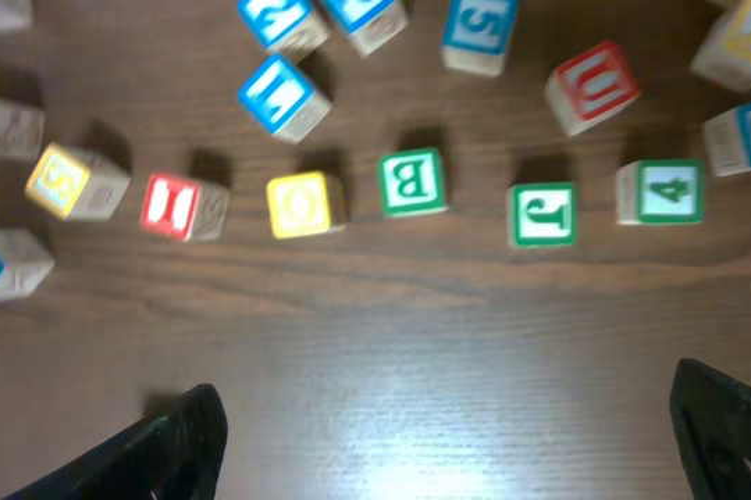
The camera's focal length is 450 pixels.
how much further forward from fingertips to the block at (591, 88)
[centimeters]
15.2 centimeters along the approach axis.

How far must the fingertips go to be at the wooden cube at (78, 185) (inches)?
That's about 10.0 inches.

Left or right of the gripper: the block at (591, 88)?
From what I can see, right.

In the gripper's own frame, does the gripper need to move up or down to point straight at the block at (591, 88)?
The gripper should go up.

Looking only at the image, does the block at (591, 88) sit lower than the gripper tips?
No.

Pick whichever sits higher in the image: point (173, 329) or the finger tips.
Point (173, 329) is higher in the image.

